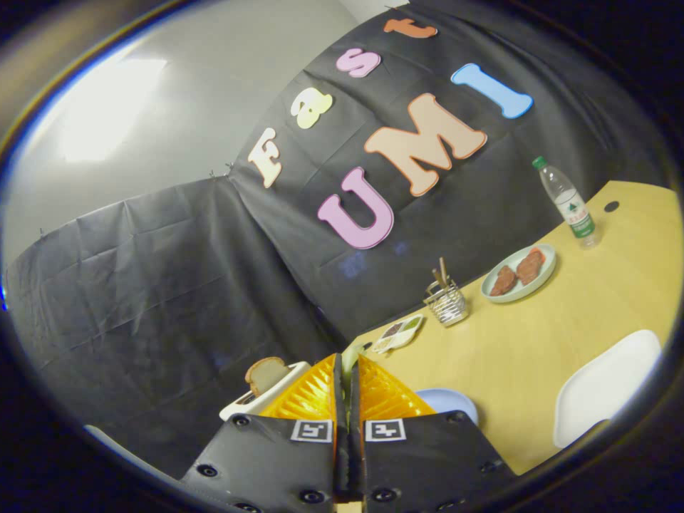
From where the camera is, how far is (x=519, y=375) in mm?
208

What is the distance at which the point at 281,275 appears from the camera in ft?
3.780

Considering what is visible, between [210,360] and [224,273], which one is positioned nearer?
[210,360]

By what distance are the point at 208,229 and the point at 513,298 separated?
51.00 inches

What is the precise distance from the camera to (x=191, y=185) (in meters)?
1.183

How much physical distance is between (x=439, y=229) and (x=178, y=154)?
180.3 centimetres

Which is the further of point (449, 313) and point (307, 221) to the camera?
point (307, 221)

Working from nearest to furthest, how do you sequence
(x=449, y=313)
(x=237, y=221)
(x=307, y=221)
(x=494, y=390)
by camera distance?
(x=494, y=390)
(x=449, y=313)
(x=307, y=221)
(x=237, y=221)

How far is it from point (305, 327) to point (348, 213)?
2.047ft

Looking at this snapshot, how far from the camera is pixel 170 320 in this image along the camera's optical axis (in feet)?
2.358

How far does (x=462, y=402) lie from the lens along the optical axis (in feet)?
0.720

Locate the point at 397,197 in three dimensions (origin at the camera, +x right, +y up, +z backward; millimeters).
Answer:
(205, 252, -825)

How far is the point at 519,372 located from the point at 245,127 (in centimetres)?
177.2

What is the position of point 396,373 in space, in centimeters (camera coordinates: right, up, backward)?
(12.1, -30.1, -45.3)

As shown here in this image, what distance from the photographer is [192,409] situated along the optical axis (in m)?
0.537

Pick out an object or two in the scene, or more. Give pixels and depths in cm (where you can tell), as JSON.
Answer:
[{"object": "water bottle", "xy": [566, 204]}, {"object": "green plate", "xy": [551, 264], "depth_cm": 33.0}, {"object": "small divided dish", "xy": [400, 331], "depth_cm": 64.9}, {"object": "white toaster", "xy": [248, 404]}, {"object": "pale blue plate", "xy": [454, 402], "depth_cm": 23.5}, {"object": "white tray", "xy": [604, 389]}]

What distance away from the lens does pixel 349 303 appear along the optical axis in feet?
3.492

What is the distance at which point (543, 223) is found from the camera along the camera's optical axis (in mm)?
544
